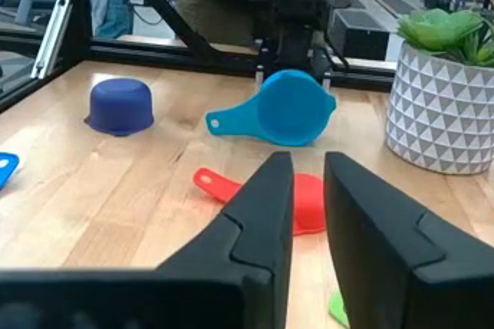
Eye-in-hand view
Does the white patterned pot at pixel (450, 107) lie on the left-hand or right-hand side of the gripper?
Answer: Right.
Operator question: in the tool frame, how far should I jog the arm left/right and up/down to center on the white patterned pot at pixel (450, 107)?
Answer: Right: 17.6cm, then down: 12.4cm.
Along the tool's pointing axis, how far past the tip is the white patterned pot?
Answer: 35.9cm.
